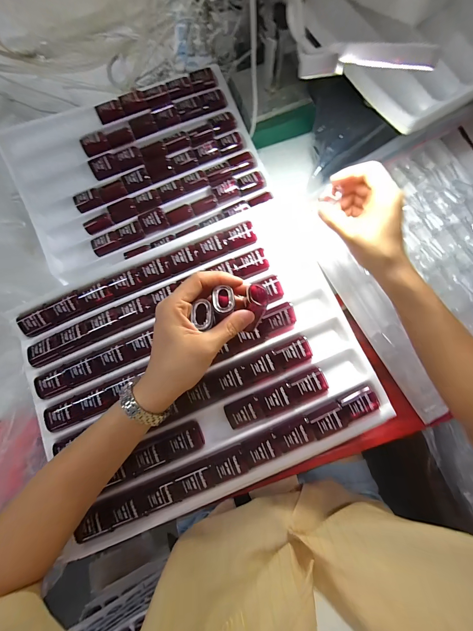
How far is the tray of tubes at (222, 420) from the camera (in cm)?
31.8
